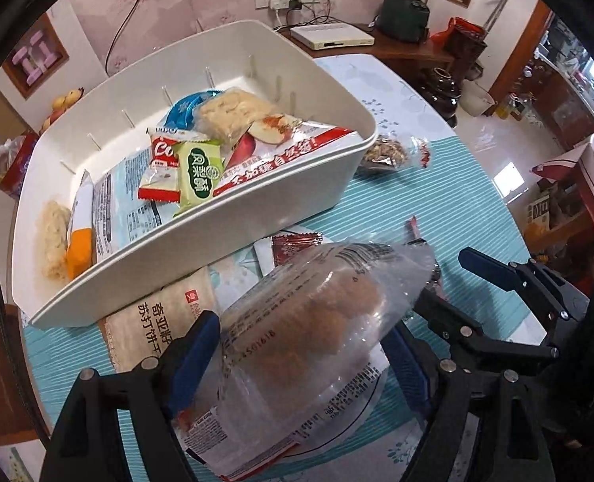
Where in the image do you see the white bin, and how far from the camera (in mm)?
(203,241), 141 mm

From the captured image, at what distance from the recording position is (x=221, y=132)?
0.199 m

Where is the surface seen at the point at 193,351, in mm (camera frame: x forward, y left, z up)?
(82, 41, -43)

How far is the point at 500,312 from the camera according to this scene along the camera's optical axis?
172mm

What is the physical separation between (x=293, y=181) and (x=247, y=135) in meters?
0.048

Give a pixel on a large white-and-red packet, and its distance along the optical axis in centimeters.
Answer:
(330, 414), 11.8 centimeters

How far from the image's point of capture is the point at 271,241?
184 millimetres

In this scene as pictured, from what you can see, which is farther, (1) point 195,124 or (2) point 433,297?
(1) point 195,124

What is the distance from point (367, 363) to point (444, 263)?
0.399 feet

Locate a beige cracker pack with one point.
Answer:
[167,315]

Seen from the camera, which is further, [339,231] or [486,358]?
[339,231]

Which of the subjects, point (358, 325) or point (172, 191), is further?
point (172, 191)

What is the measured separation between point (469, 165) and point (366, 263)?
0.242 metres

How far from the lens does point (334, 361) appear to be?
0.279 ft

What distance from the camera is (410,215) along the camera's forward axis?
20.4 centimetres

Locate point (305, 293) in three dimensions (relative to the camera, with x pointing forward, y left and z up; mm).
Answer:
(94, -3, -20)

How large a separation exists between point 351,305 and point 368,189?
147mm

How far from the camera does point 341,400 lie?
0.121 metres

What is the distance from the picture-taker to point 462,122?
119.3 cm

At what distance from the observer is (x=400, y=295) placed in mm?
95
